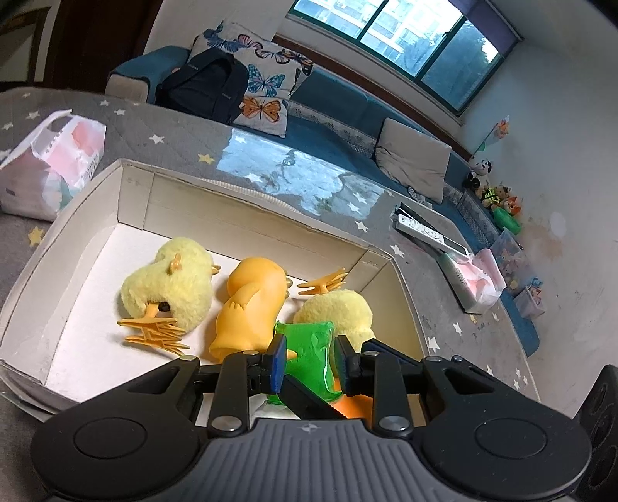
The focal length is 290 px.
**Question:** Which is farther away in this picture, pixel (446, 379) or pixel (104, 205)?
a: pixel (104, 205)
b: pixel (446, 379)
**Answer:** a

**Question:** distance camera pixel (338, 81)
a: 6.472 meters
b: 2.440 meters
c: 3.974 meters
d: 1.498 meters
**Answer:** d

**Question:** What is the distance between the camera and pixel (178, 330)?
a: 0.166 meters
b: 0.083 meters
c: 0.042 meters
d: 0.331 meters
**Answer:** a

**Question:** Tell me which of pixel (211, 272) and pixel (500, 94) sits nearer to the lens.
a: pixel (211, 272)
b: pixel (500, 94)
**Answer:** a

